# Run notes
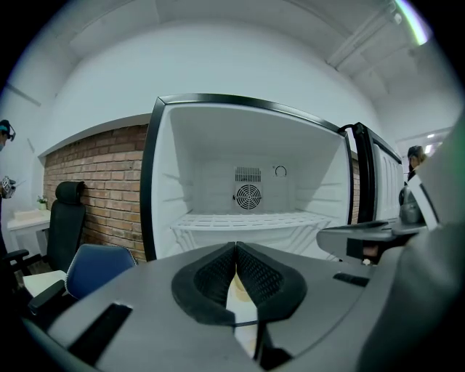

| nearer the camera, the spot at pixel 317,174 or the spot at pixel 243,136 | spot at pixel 243,136 |
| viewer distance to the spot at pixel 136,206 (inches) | 20.0 |
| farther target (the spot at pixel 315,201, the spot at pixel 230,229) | spot at pixel 315,201 |
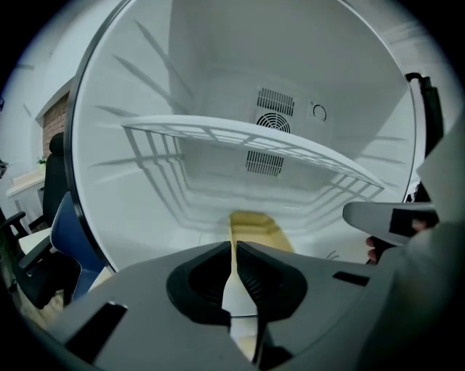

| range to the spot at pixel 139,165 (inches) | 3.7 |
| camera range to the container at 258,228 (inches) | 11.2 |
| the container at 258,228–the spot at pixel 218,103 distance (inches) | 12.6 |
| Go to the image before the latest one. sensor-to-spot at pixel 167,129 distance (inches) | 5.8 |
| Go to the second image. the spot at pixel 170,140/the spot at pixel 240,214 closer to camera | spot at pixel 170,140 |
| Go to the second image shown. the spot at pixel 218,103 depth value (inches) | 7.9 |
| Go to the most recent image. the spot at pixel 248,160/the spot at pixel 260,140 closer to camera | spot at pixel 260,140 |
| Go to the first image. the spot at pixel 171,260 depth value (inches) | 2.5 |
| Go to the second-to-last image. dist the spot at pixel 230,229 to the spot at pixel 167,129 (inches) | 7.8 |
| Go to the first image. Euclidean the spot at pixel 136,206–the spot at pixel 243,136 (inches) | 27.2 |
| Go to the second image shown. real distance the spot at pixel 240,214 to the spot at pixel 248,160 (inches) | 5.6 |
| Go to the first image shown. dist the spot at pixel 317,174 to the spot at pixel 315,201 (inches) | 3.0 |
